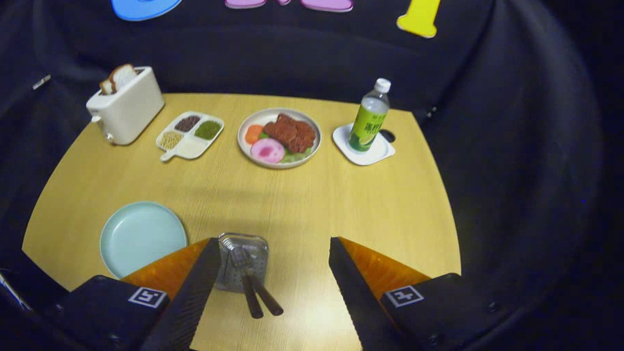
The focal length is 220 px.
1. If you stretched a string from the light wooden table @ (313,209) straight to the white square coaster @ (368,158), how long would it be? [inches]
Approx. 7.7 in
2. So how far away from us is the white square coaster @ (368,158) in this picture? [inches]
Approx. 20.4 in
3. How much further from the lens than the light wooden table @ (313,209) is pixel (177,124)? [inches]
Approx. 3.4 in
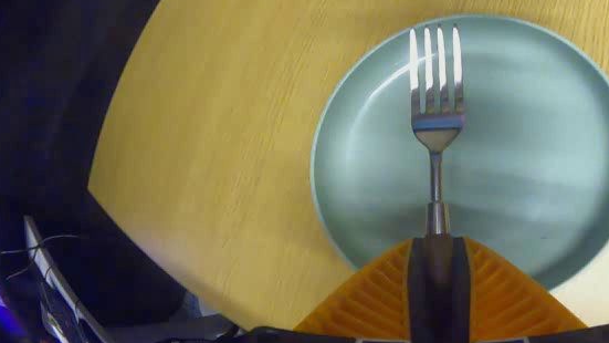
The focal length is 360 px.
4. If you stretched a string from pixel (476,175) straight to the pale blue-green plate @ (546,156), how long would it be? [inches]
Approx. 1.8 in
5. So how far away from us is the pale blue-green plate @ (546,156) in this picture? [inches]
Approx. 7.3 in
